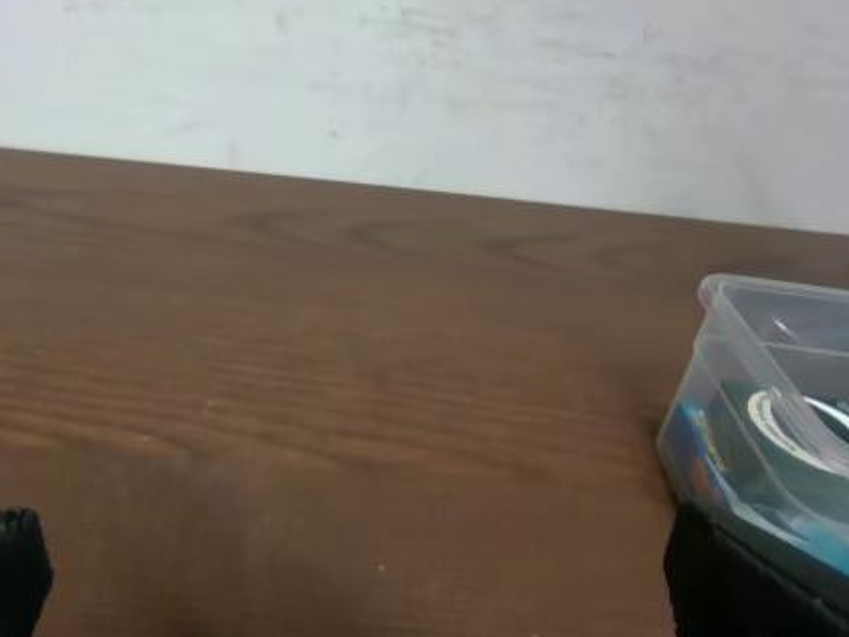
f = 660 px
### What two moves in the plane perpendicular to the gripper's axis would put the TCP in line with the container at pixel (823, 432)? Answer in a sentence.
The gripper should go 0.177 m right and 0.074 m down.

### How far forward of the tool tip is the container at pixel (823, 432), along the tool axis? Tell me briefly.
0.123 m ahead.

